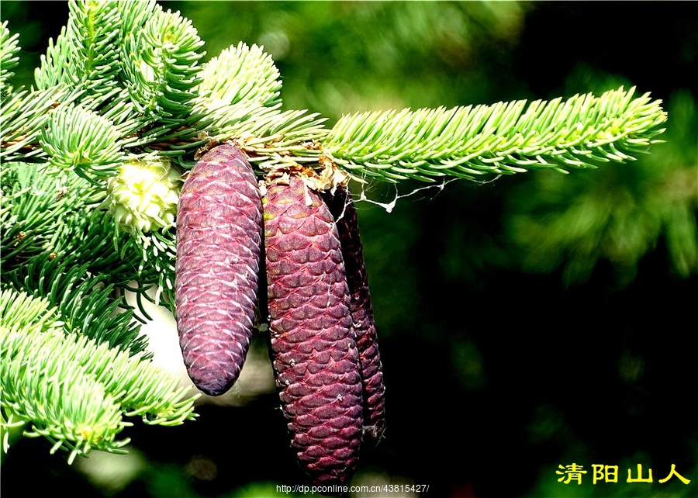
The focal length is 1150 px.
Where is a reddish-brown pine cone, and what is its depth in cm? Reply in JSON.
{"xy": [312, 332], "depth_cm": 31.3}
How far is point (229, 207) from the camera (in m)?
0.302
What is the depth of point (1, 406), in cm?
28.3
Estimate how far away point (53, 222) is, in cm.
36.5
